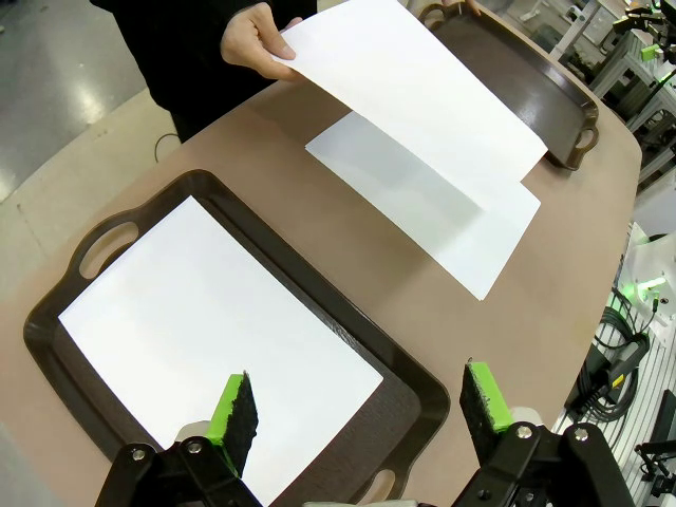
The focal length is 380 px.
The tray seen at 407,370 and point 145,96 are 171.3 cm apart.
Point 247,271 and point 131,236 are 14.1 cm apart.
Point 68,34 and point 340,155 are 233.2 cm apart.
